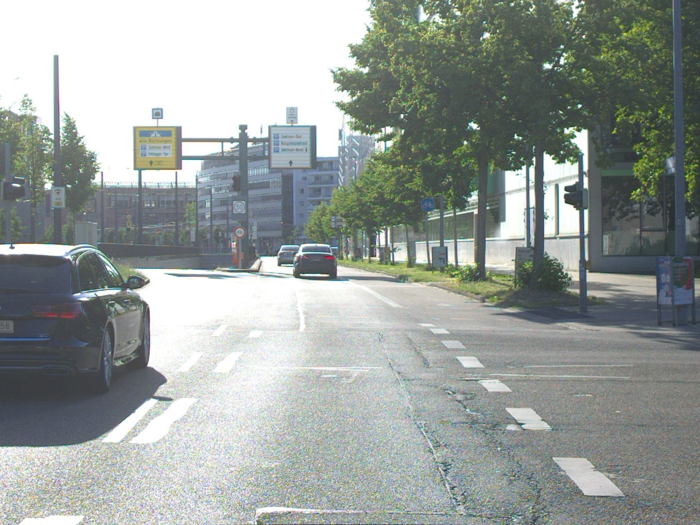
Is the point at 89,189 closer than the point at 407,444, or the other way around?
the point at 407,444

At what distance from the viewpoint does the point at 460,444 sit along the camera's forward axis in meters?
11.3

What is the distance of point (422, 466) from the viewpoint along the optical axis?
10082 mm

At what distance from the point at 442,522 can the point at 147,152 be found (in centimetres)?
7149

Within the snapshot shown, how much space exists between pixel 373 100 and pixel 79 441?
3650cm

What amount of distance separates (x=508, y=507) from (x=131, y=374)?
870 cm

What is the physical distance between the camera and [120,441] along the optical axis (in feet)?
36.6

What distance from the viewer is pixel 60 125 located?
192 ft

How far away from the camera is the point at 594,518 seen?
8444 millimetres

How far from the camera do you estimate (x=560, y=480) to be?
31.5 feet

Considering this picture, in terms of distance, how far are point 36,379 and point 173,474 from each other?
136 inches

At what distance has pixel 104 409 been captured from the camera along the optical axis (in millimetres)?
13247

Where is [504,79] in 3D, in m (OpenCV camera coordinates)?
(4.03, -4.74, 39.19)

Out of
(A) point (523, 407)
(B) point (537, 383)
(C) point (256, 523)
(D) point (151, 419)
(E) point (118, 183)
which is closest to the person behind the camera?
(C) point (256, 523)

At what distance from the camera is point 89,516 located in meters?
8.24

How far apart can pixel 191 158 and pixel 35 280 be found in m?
66.3

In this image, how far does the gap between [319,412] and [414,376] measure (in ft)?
12.6

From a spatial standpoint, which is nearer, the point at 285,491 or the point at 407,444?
the point at 285,491

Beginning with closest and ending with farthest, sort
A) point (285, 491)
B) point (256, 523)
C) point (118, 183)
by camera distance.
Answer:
point (256, 523) → point (285, 491) → point (118, 183)

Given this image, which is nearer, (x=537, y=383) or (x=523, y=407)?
(x=523, y=407)

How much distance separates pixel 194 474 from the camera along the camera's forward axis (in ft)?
31.9

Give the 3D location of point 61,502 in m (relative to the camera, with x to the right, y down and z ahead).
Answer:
(-1.69, 1.40, 8.79)

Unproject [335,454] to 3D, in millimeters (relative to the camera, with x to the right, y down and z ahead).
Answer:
(-101, 1342, 10524)
